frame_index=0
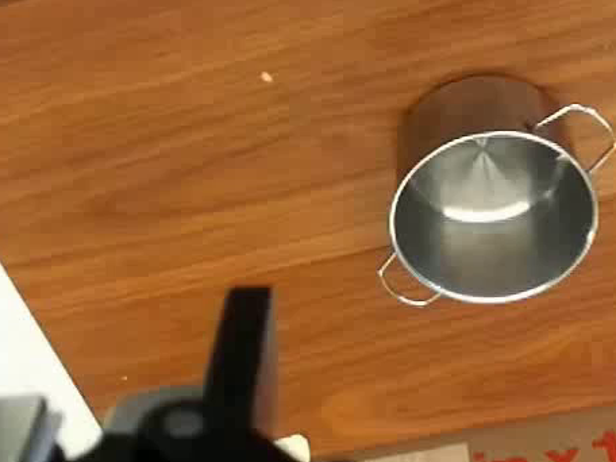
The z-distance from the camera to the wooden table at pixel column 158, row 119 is 53.2 centimeters.
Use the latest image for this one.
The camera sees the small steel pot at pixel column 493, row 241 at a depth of 52.7 centimeters.
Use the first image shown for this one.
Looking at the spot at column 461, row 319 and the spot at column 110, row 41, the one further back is the spot at column 461, row 319.
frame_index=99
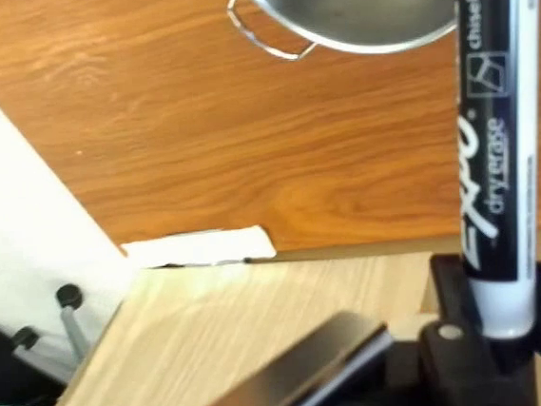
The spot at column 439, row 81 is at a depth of 32.4 centimeters.
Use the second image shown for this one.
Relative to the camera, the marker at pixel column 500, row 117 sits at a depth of 13.3 centimeters.
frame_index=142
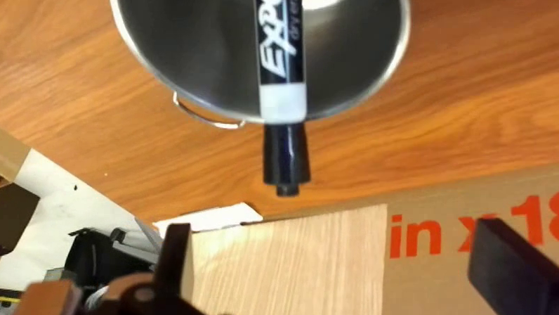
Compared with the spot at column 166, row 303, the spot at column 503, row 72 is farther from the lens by 15.4 centimeters.
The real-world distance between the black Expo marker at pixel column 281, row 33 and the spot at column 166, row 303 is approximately 10.9 centimeters.
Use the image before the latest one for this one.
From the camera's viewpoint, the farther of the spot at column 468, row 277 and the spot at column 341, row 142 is the spot at column 341, row 142.
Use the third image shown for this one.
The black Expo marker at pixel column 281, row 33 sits 18.4 centimeters from the camera.
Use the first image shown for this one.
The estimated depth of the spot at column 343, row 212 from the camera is 55.5 centimeters.
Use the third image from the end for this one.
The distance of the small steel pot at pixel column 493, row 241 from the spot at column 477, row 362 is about 10.8 centimeters.
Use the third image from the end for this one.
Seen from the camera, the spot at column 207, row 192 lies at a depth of 55.5 centimeters.
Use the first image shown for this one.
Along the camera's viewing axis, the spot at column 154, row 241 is 57.7 centimeters out.
